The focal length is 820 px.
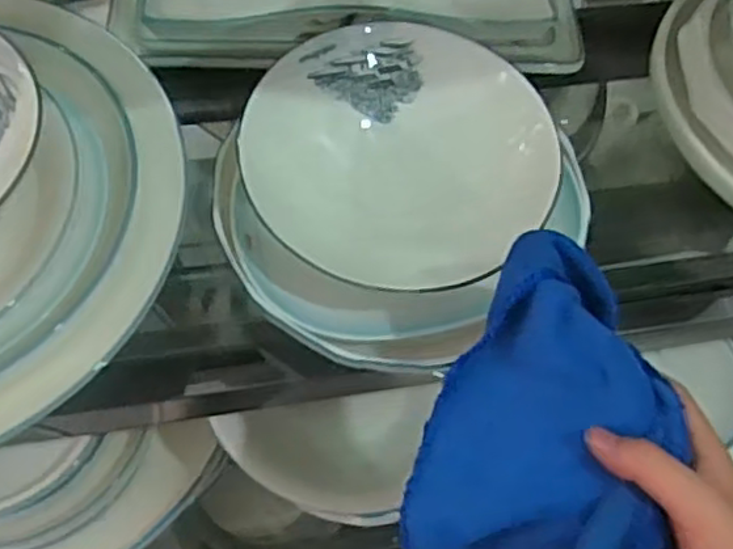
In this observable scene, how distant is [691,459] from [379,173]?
1.009 feet

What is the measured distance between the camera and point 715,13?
0.716 m

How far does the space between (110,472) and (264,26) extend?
0.438m

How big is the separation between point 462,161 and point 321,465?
1.094ft

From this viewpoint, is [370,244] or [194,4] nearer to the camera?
[370,244]

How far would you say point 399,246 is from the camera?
1.882ft

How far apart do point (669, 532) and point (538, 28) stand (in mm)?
477

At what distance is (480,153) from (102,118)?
10.62 inches

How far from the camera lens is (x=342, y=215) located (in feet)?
1.950

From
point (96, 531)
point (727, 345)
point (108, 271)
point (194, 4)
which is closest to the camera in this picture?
point (108, 271)

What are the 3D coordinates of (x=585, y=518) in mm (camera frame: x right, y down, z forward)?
(105, 116, 404)

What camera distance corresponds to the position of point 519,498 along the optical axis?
428 millimetres

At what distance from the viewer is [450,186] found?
59.6cm

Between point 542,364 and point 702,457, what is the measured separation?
0.088 m

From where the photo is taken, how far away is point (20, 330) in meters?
0.502

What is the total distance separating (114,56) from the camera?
23.58 inches

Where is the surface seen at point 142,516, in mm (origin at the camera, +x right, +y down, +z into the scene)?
(-221, 237, 824)

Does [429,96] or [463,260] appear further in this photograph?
[429,96]

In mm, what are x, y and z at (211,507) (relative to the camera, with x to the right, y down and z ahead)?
(-221, 330, 1191)

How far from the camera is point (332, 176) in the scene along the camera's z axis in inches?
24.13

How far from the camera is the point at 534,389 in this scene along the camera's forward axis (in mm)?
440

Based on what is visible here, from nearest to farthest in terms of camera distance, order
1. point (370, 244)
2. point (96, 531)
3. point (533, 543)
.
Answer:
point (533, 543)
point (370, 244)
point (96, 531)
